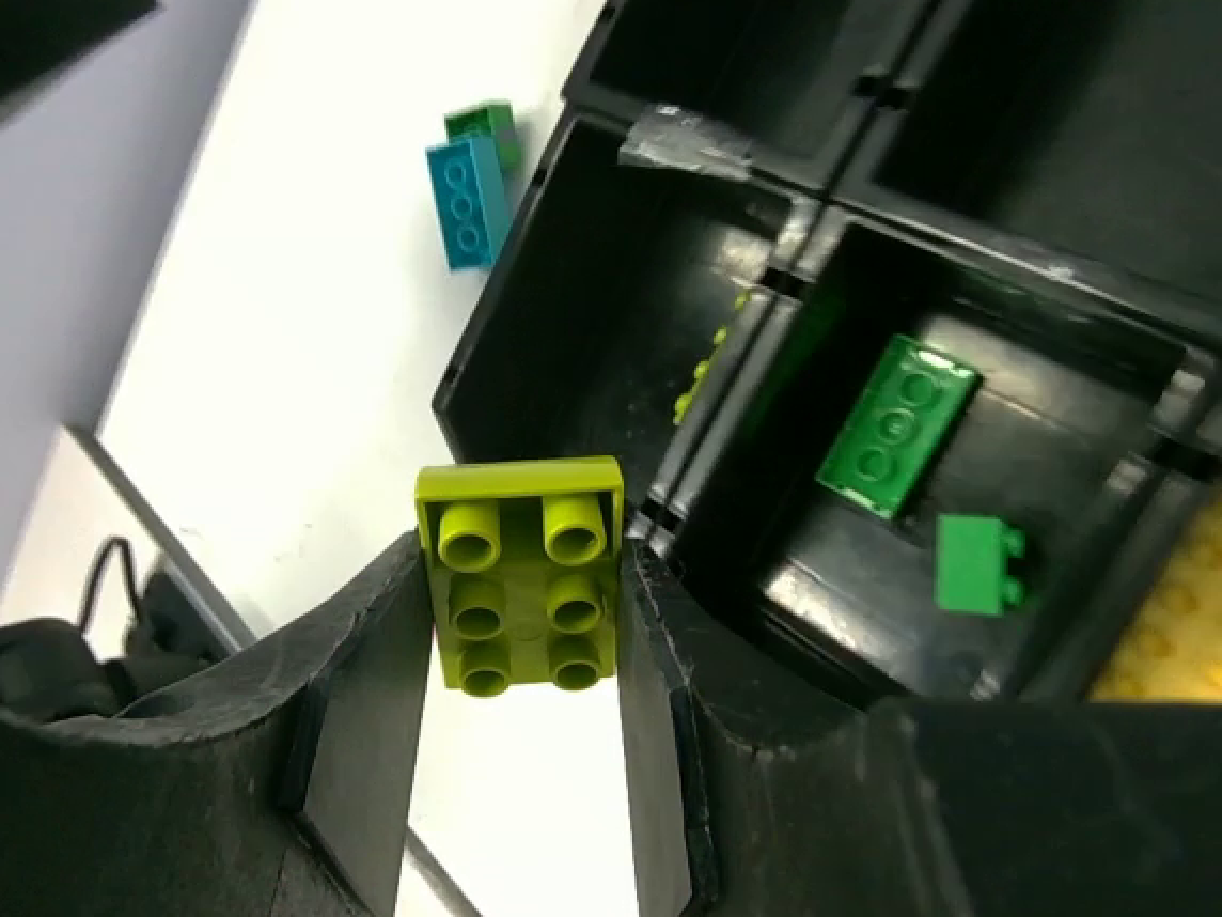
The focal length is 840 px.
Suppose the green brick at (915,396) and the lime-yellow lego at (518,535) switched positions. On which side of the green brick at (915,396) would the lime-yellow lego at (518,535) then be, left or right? Right.
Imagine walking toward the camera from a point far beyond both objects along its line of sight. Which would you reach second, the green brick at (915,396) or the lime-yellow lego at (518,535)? The lime-yellow lego.
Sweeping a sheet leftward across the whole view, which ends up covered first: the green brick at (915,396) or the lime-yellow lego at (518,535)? The green brick.
